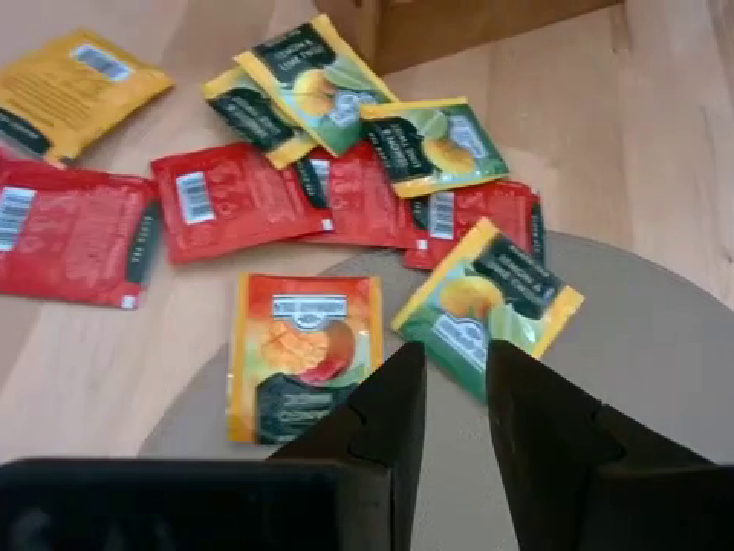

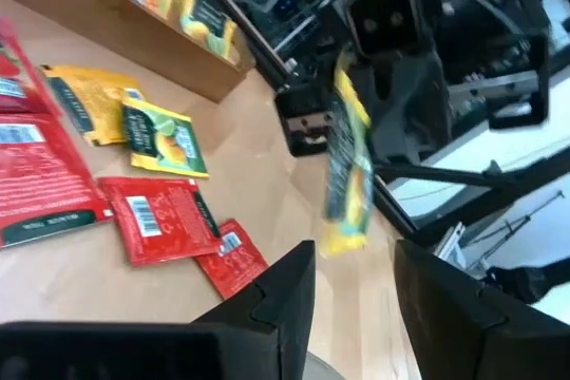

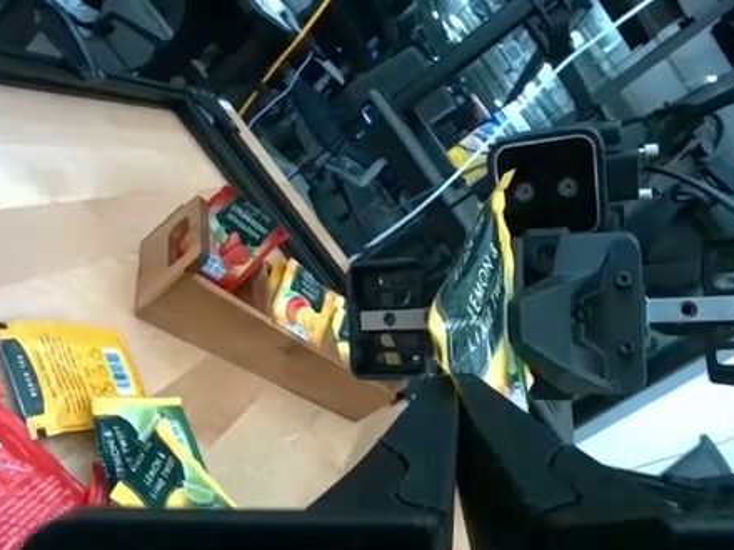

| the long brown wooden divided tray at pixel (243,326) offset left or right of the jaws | 4.6 inches left |
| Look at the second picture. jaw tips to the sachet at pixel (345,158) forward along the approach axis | 2.1 inches |
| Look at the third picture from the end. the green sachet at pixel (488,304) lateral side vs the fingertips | right |
